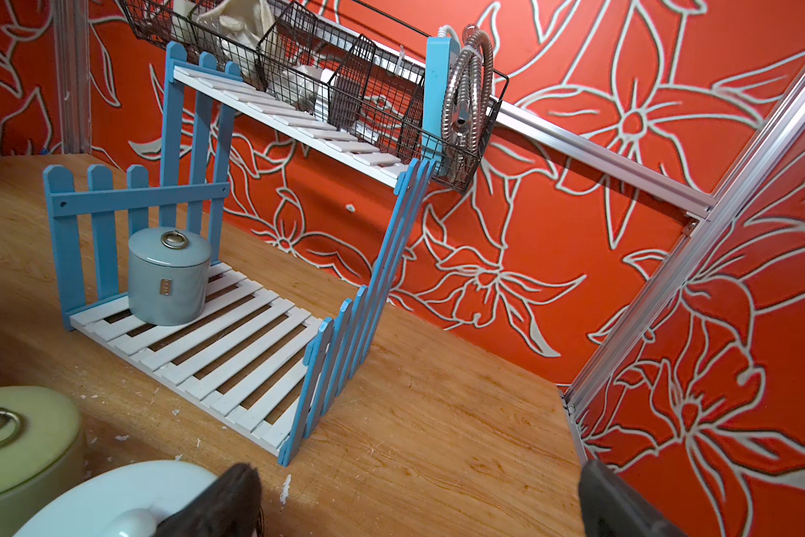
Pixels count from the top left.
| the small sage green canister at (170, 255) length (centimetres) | 11 |
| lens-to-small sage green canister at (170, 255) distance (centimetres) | 37 |
